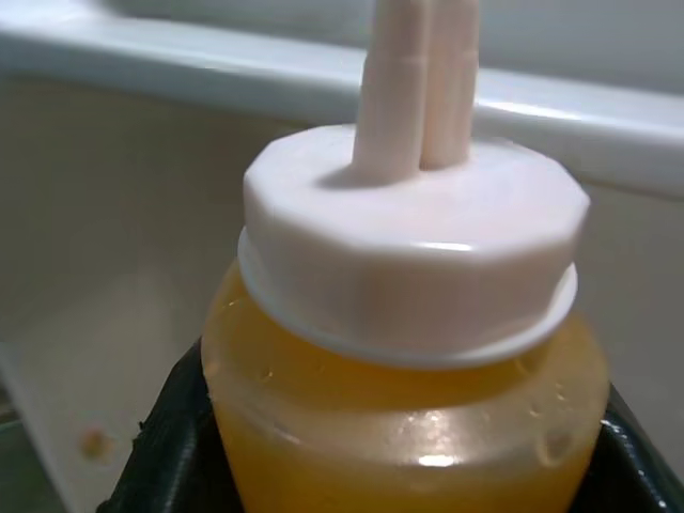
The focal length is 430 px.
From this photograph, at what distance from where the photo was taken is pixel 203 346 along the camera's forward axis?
6.4 cm

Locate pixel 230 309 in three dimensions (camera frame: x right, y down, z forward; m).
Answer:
(-0.017, 0.008, 0.065)

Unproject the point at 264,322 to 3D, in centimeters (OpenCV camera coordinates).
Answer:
(-1.1, 1.0, 6.1)

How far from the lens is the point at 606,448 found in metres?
0.06

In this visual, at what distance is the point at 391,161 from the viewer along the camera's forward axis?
58 mm

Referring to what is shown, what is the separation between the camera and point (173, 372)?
6.5cm

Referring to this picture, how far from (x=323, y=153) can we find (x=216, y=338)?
32mm

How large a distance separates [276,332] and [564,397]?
0.132ft

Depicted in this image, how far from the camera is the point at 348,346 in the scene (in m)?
0.06

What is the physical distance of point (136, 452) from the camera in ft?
0.19

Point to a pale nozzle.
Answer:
[418, 86]

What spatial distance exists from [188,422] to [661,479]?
64 mm

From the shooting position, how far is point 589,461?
0.199 feet

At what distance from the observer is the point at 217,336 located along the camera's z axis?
0.208 feet
